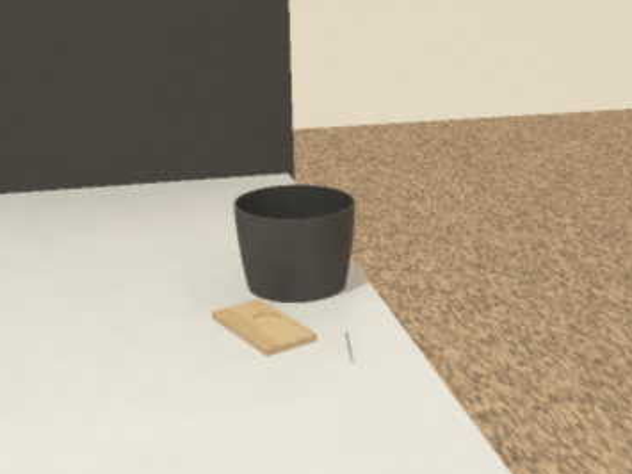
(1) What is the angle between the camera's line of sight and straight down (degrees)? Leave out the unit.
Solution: 71
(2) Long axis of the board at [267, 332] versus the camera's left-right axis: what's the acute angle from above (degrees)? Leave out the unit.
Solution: 57
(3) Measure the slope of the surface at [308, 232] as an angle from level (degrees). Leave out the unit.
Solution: 87
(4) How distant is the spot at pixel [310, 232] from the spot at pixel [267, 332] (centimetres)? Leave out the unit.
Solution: 14
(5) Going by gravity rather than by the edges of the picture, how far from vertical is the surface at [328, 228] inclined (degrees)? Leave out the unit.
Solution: 3
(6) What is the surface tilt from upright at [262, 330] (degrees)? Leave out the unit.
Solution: 87
